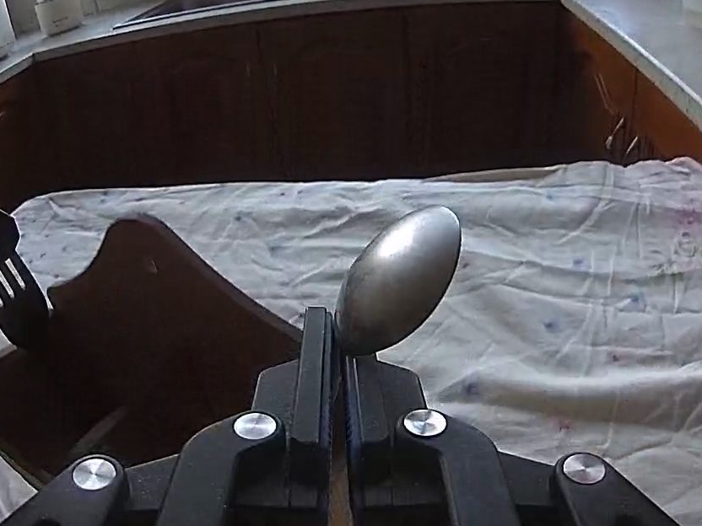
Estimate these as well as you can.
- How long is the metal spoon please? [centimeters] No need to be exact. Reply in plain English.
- The longest side of the metal spoon is approximately 4 centimeters.
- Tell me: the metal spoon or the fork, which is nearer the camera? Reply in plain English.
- Comparing how far the metal spoon and the fork are from the camera, the nearer is the metal spoon.
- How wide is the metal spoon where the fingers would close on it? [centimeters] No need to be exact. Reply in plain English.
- The real-world width of the metal spoon is close to 2 centimeters.
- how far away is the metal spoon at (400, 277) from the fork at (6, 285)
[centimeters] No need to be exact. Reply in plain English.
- Straight-line distance, the fork at (6, 285) to the metal spoon at (400, 277): 13 centimeters.
